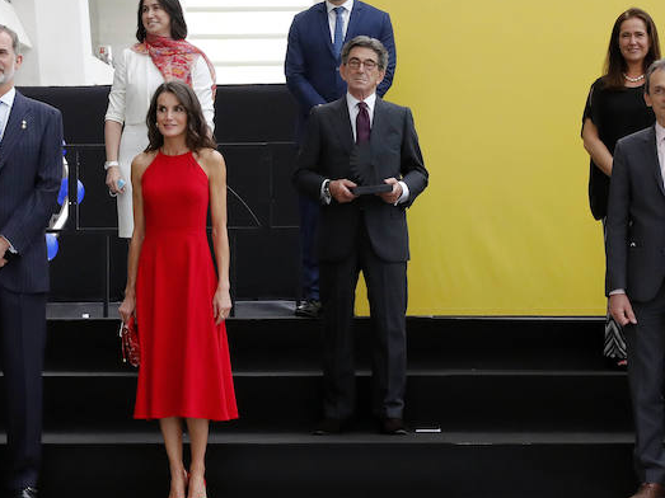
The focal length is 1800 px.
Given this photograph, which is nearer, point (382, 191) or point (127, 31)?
point (382, 191)

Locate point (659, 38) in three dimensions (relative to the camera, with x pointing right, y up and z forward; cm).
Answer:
(150, 96, 824)

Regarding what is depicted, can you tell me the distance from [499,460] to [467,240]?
1722mm

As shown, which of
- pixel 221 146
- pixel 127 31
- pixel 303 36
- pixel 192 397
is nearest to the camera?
pixel 192 397

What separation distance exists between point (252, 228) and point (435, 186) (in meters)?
2.05

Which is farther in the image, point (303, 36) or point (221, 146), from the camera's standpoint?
point (221, 146)

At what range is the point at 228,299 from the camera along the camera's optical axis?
22.8 feet

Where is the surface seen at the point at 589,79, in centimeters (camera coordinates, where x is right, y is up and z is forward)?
(125, 83, 874)

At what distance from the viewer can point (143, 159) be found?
23.0 feet

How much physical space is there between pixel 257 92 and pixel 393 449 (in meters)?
4.09

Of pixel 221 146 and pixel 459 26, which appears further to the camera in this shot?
pixel 221 146

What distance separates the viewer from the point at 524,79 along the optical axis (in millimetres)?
8750

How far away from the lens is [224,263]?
6995 millimetres

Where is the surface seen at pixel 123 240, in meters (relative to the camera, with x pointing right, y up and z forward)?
(-1.21, 0.05, 10.38)

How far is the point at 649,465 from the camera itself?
6.91m

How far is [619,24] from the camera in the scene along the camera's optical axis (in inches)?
297

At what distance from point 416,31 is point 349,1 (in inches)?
23.9

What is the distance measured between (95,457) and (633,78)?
9.02 ft

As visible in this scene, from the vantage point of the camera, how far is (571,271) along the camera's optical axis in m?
8.78

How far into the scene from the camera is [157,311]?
273 inches

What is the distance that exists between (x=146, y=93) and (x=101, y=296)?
3287 mm

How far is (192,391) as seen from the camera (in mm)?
6846

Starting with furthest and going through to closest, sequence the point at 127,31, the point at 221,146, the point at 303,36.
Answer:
1. the point at 127,31
2. the point at 221,146
3. the point at 303,36
